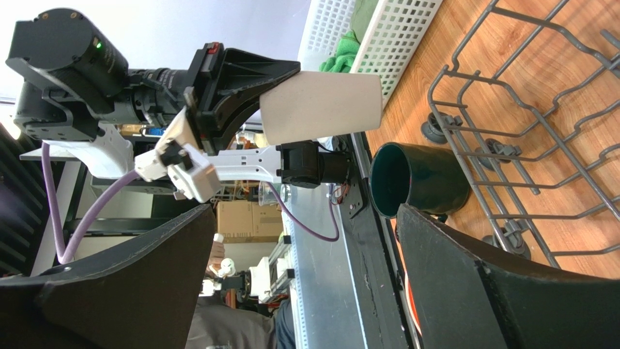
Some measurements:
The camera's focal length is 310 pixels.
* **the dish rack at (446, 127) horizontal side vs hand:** right
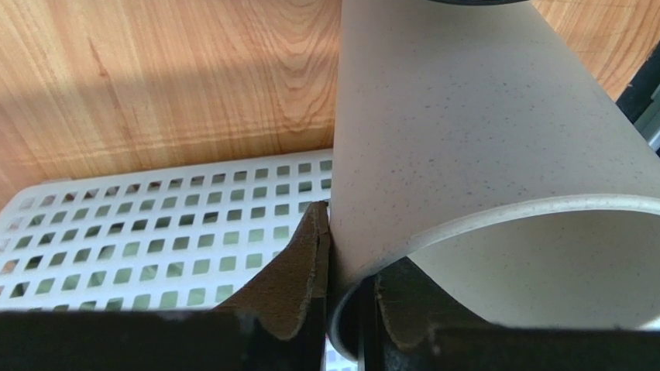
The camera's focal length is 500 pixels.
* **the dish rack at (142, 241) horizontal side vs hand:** left
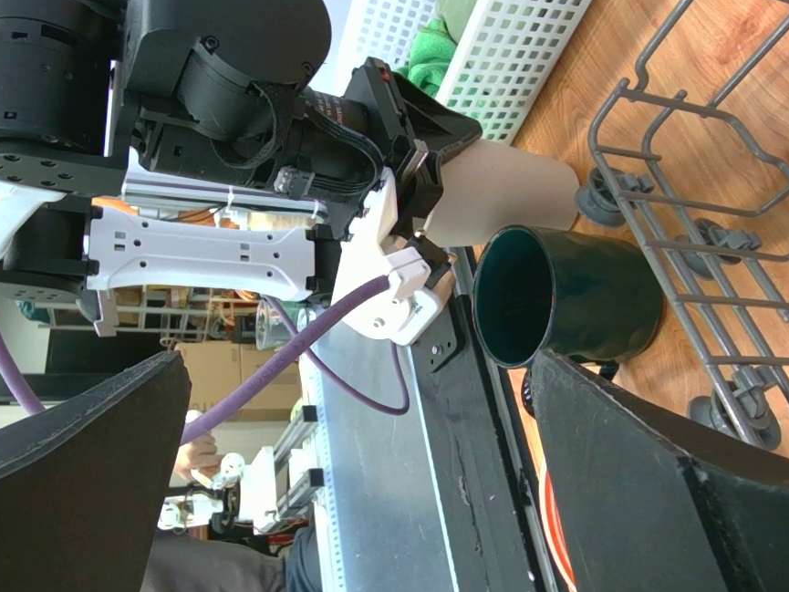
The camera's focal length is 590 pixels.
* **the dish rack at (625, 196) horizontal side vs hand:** right
